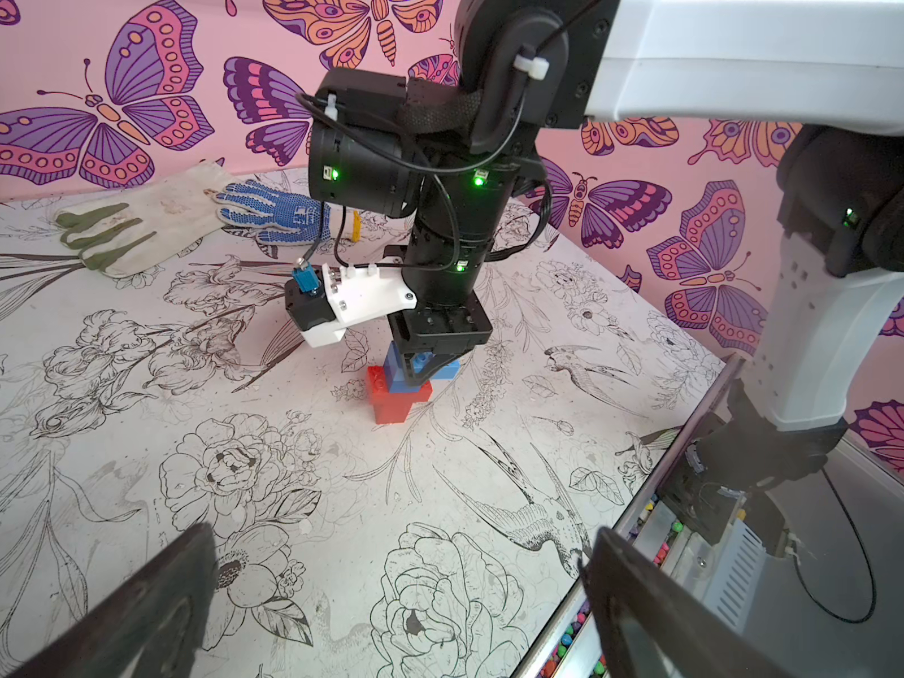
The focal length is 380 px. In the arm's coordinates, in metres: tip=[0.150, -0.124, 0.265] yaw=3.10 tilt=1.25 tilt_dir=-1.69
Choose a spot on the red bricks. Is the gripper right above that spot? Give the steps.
Red bricks: pixel (394, 401)
Spot straight below the gripper: (318, 666)
Gap right in the image ≈ 0.043 m
Gap up in the image ≈ 0.193 m
Image right, in the arm's axes = (cos(yaw), sin(yaw)) = (cos(3.10), sin(3.10)) = (-0.999, 0.042)
Image up, in the arm's axes = (-sin(yaw), cos(yaw)) = (-0.042, -0.999)
Move = gap right · image right + gap up · image up = 0.043 · (-0.999, 0.042) + 0.193 · (-0.042, -0.999) = (-0.051, -0.191) m
Target = tip + move = (0.150, -0.124) + (-0.051, -0.191) = (0.099, -0.315) m
Distance to move = √((-0.051)² + (-0.191)²) = 0.198 m
Lined up (within 0.02 m)? 0.198 ≥ 0.02, so no
